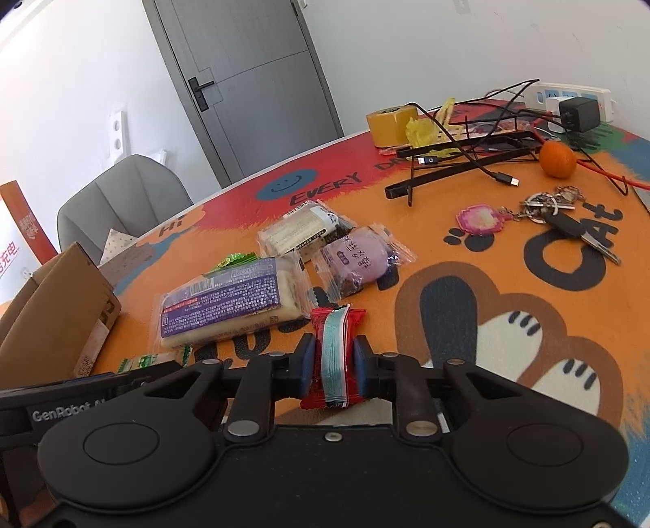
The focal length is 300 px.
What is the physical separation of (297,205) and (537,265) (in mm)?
266

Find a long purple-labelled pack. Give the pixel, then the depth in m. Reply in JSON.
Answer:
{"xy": [228, 305], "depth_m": 0.195}

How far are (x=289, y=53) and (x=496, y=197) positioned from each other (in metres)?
1.823

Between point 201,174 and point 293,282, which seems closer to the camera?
point 293,282

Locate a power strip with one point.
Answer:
(601, 95)

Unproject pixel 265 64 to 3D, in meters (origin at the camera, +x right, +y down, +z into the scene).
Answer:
(-0.410, -1.228, 1.505)

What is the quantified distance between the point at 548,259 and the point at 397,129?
0.296 m

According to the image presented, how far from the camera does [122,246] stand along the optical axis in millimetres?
762

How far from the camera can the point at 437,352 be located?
153 millimetres

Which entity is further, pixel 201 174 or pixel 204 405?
pixel 201 174

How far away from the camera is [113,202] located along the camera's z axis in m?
0.788

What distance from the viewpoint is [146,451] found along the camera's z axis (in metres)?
0.042

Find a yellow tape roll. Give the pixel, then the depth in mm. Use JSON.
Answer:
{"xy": [390, 122], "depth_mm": 390}

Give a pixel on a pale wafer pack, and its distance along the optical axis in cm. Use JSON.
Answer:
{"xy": [303, 230], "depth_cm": 24.6}

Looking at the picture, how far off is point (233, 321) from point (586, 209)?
0.301 metres

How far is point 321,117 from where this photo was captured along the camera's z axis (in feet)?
5.896

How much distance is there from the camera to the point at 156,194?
0.844 m

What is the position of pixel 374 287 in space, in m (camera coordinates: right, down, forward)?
(0.028, 0.014, 0.208)

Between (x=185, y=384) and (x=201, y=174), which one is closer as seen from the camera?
(x=185, y=384)

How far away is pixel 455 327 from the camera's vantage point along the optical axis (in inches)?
6.34

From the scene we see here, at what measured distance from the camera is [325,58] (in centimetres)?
146.5

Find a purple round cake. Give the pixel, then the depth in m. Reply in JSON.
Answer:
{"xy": [362, 260], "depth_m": 0.199}
